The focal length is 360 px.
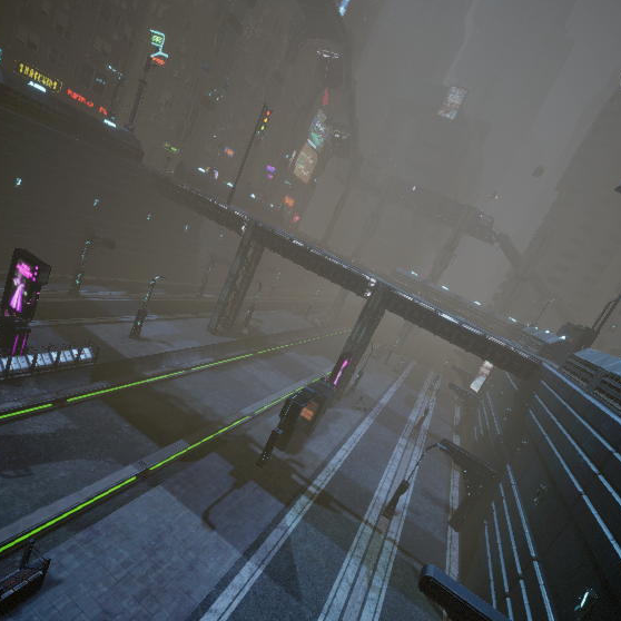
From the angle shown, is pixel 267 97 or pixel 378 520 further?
pixel 267 97

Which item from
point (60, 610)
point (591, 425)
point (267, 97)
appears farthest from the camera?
point (267, 97)

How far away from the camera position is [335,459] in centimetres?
2432

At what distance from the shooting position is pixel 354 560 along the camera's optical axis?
1678cm

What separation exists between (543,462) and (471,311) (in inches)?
1738

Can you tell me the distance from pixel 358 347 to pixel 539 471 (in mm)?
15865

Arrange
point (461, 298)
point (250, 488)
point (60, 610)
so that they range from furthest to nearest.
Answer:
point (461, 298) > point (250, 488) > point (60, 610)

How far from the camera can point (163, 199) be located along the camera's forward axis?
40.1 metres

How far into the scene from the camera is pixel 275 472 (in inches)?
807

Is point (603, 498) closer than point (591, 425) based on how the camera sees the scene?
Yes

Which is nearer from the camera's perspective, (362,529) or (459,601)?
(459,601)

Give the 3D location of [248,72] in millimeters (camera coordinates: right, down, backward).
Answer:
(-9305, -36218, -56860)

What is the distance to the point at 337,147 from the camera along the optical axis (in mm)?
68546

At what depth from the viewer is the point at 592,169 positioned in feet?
235

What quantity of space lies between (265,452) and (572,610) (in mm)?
14607

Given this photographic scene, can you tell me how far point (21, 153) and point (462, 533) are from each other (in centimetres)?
4095

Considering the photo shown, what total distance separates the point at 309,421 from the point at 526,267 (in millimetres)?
57044

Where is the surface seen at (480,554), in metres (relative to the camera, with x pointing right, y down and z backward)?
(8.66, 12.46, -17.20)

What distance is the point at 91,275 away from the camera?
37443mm

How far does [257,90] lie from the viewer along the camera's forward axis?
197 feet

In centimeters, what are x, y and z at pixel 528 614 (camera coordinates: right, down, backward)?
(738, 1033, -1127)

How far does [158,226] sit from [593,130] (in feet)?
286

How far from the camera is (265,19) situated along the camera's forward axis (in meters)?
55.2
